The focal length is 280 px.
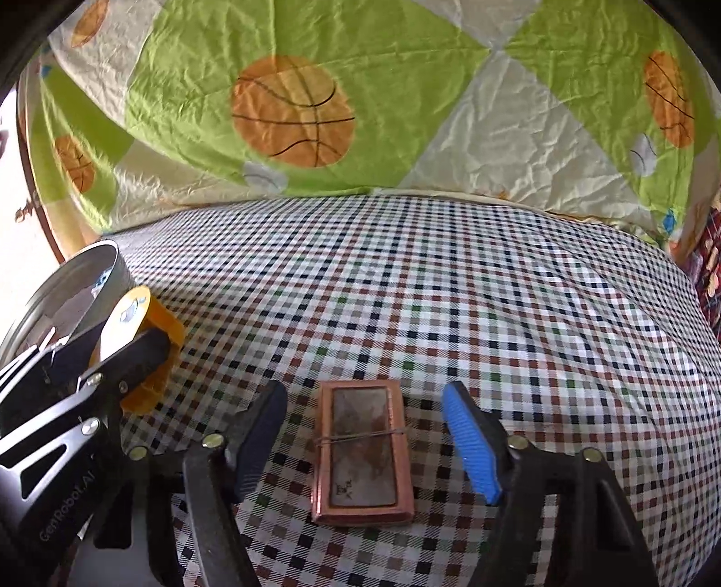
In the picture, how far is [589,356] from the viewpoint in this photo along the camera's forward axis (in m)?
0.15

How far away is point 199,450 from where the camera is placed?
6.2 cm

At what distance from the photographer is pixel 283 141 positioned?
30.4 cm

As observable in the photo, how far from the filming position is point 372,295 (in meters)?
0.21

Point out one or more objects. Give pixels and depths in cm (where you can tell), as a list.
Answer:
- checked cloth (452, 294): 20.5 cm
- tin (110, 267)

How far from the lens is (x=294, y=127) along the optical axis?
0.29 metres

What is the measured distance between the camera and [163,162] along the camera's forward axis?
33.8cm

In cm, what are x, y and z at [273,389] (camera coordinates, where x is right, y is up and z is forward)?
(-3.3, -3.6, 9.9)

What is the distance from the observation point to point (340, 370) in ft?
0.53

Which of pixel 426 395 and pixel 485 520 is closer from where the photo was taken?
pixel 485 520

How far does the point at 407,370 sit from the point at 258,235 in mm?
235

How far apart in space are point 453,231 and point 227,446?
27.5 centimetres

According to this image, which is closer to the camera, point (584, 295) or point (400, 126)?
point (584, 295)

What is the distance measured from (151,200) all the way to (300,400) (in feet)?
1.58

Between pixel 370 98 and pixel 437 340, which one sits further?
pixel 370 98

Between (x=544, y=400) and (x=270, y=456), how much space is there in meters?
0.16

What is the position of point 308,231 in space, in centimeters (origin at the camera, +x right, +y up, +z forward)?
(-5.7, 6.8, 29.7)

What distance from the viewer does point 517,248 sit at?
0.819 feet
